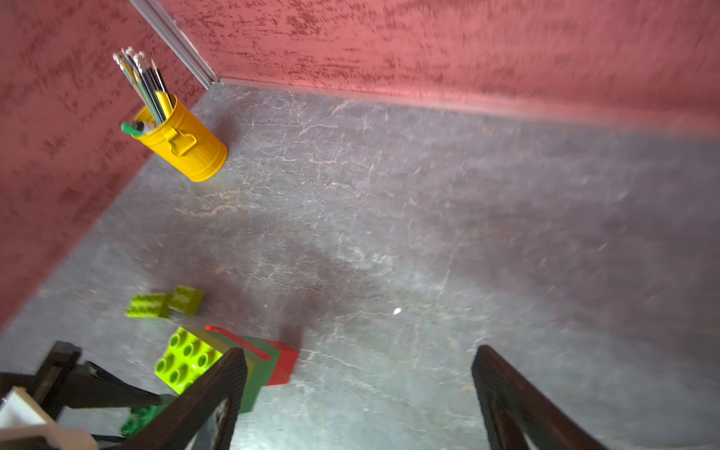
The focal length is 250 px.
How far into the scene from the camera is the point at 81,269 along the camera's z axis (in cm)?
48.5

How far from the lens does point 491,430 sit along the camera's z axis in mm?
84

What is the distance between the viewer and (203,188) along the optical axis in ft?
1.568

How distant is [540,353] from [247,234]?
0.385 metres

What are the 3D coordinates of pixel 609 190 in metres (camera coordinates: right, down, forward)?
(0.265, -0.029, 0.264)

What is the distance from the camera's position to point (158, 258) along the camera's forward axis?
431mm

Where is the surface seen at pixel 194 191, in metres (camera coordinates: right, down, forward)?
(-0.310, -0.050, 0.484)

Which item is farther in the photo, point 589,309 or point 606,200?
point 606,200

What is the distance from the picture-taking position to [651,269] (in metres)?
0.226

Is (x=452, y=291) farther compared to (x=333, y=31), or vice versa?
(x=333, y=31)

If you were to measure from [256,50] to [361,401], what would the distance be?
609 mm

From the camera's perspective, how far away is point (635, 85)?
10.78 inches

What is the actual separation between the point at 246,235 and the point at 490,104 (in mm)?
405

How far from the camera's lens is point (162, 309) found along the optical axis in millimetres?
360

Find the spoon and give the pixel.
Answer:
(239, 341)

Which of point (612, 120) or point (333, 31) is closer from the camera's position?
point (612, 120)

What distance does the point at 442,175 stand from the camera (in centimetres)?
33.3

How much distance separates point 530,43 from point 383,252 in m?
0.279
